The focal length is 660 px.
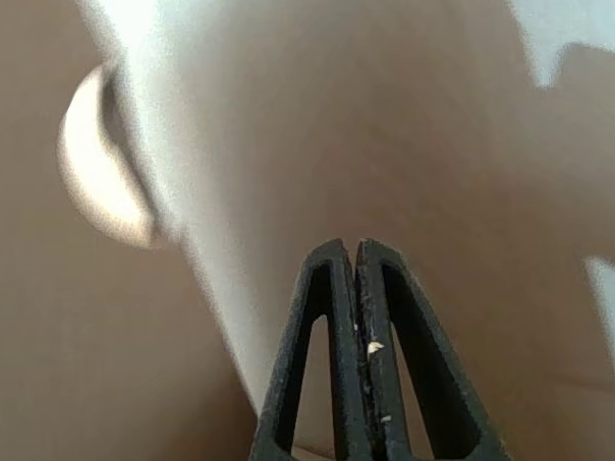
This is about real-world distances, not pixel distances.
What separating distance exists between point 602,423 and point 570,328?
0.030 metres

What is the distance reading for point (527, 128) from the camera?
0.170 metres

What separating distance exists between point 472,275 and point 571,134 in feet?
0.175

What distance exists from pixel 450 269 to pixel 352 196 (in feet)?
0.136

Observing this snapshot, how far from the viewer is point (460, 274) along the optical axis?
20.1 cm

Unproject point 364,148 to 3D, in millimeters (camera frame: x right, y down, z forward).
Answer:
(18, -26, 212)

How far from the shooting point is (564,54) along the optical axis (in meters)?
0.157

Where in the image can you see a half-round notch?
(102, 168)

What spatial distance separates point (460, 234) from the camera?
19.6cm

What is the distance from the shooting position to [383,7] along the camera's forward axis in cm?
19.0

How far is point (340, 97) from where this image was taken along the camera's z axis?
209 millimetres

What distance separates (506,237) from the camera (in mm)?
185

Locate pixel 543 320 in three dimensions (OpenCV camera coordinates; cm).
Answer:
(6.7, 2.6, 18.4)

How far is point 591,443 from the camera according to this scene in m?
0.185

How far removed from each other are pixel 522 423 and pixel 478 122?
94 millimetres
